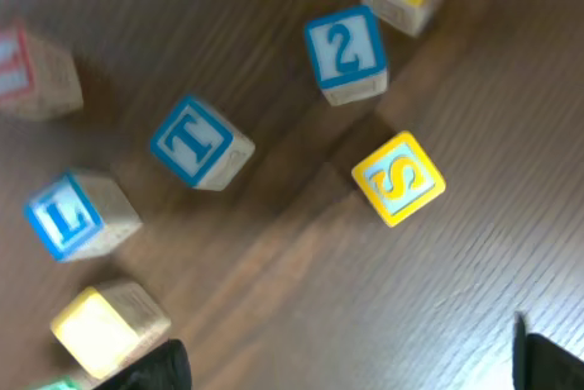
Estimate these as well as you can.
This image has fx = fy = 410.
Thinking about their actual sizes, which is smaller, the yellow-faced cube at column 398, row 177 or the patterned cube at column 22, row 69? Answer: the yellow-faced cube
Which horizontal direction does the yellow-faced cube at column 398, row 177 take toward the white-faced cube at column 202, row 147 in this image, right or left? Answer: left
Compared with 7 cm, is the white-faced cube at column 202, row 147 wider? Answer: no
Going by the image alone, is the patterned cube at column 22, row 69 on the right or the left of the yellow-faced cube at column 398, row 177? Answer: left
